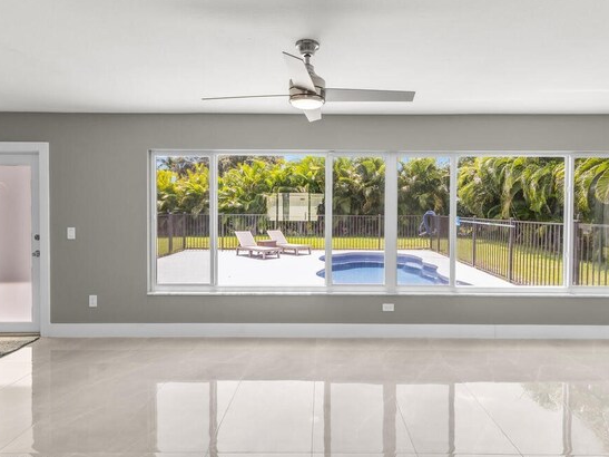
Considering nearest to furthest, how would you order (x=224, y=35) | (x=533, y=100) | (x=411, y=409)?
(x=224, y=35)
(x=411, y=409)
(x=533, y=100)

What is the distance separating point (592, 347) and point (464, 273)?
145cm

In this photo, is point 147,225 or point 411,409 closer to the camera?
point 411,409

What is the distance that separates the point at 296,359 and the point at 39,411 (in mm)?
2038

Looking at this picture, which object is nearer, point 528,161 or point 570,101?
point 570,101

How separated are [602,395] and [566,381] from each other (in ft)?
0.93

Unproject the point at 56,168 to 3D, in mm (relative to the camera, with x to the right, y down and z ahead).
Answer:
(-2731, -661, 4825)

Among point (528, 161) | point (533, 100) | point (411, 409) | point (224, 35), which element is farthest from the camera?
point (528, 161)

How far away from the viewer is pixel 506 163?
4.75m

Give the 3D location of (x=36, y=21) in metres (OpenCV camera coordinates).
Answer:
(-1.50, -1.16, 2.43)

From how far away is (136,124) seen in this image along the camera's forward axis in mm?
4797

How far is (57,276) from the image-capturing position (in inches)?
192

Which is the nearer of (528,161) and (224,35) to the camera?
(224,35)

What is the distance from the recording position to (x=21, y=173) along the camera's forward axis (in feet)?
16.1

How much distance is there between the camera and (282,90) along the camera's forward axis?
151 inches

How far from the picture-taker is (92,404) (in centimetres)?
327

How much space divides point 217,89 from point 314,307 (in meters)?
2.52

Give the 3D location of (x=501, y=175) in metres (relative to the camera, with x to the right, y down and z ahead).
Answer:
(2.25, -0.60, 4.75)

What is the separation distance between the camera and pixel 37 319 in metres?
4.96

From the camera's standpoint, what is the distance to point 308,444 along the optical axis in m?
2.68

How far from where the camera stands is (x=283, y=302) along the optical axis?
191 inches

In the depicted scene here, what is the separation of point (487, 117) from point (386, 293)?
2267mm

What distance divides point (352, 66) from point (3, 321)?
4.70 metres
